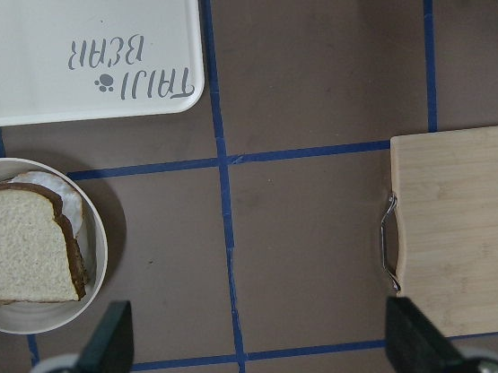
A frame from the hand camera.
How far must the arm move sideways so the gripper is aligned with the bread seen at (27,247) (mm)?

Just about 221 mm to the left.

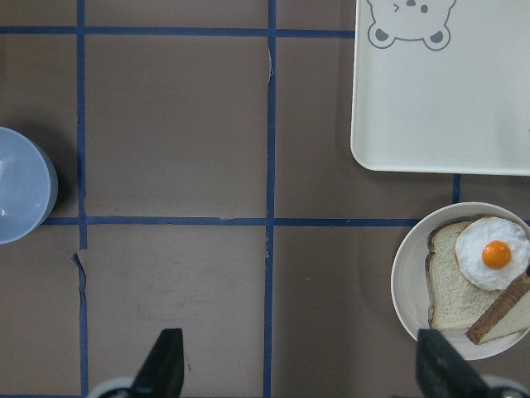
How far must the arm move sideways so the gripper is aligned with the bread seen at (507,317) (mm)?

Just about 275 mm to the right.

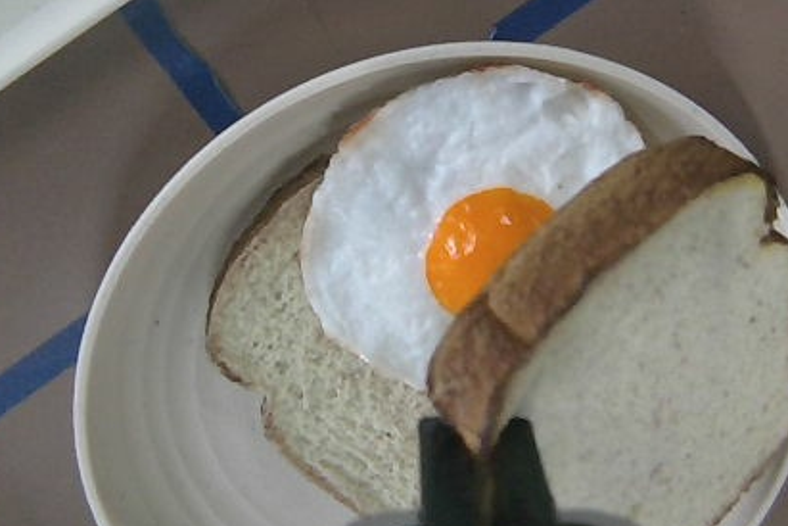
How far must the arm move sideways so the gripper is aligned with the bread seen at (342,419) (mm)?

Just about 30 mm to the left.

